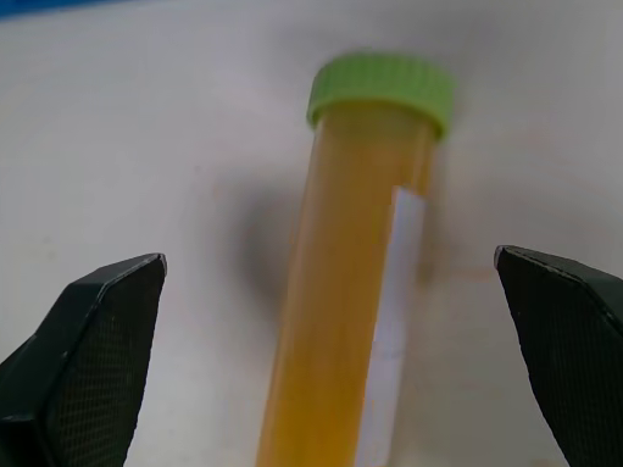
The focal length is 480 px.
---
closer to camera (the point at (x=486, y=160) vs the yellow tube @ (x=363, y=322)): yellow tube @ (x=363, y=322)
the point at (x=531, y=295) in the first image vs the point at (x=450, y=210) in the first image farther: point at (x=450, y=210) in the first image
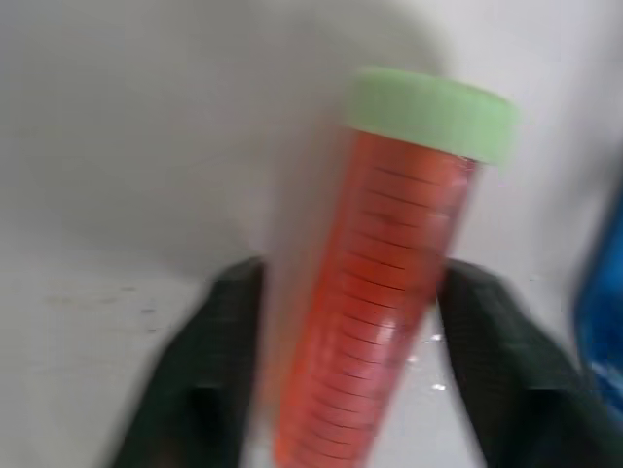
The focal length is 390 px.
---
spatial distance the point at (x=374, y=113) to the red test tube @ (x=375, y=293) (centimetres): 3.8
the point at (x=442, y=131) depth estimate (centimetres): 7.3
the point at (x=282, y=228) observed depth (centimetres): 10.0
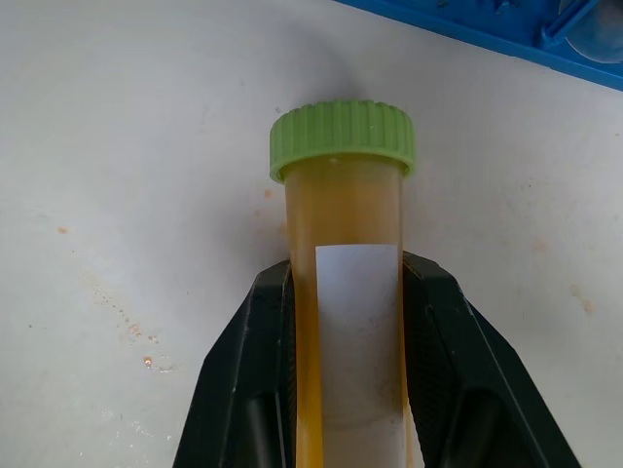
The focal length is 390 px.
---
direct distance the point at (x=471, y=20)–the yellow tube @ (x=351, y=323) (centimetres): 9.4
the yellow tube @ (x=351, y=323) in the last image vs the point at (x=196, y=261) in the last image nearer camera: yellow tube @ (x=351, y=323) in the last image
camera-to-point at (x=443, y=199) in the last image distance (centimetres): 11.3
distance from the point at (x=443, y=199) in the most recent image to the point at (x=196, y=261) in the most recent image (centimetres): 7.4
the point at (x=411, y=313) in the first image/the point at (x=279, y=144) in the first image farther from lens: point at (x=279, y=144) in the first image
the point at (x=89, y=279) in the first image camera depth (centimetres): 7.6
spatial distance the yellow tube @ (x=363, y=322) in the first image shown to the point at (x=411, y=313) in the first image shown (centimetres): 2.2
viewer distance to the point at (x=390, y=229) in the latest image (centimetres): 8.5
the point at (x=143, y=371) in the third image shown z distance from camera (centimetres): 10.8
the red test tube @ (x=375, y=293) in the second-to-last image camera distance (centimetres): 8.3
